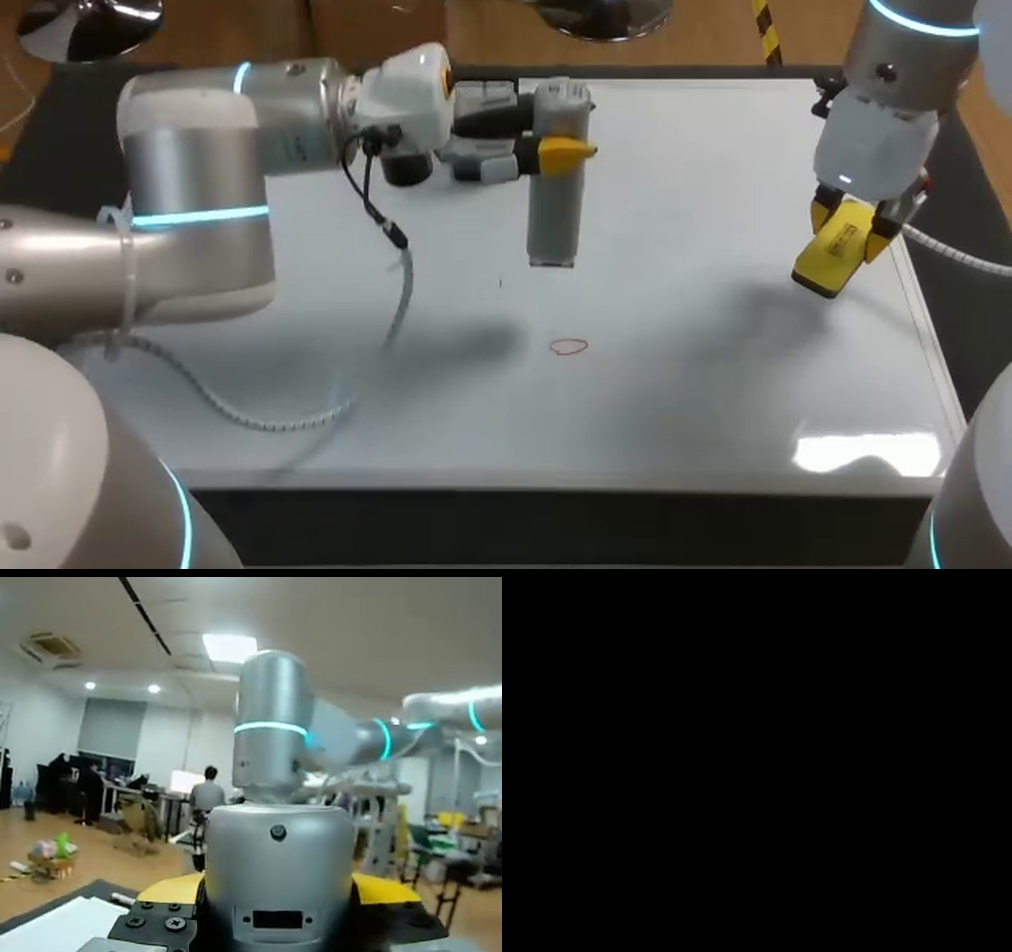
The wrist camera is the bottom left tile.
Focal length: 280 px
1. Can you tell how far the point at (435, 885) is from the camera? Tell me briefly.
The estimated depth of the point at (435, 885) from the camera is 285.2 cm.
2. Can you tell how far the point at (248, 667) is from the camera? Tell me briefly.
The estimated depth of the point at (248, 667) from the camera is 37.5 cm.
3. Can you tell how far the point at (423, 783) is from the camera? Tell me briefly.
The estimated depth of the point at (423, 783) from the camera is 418.2 cm.
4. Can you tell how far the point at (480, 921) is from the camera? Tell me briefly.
The estimated depth of the point at (480, 921) from the camera is 162.2 cm.
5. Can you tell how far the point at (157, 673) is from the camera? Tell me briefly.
The estimated depth of the point at (157, 673) from the camera is 392.9 cm.
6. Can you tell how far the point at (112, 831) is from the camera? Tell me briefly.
The estimated depth of the point at (112, 831) from the camera is 411.0 cm.
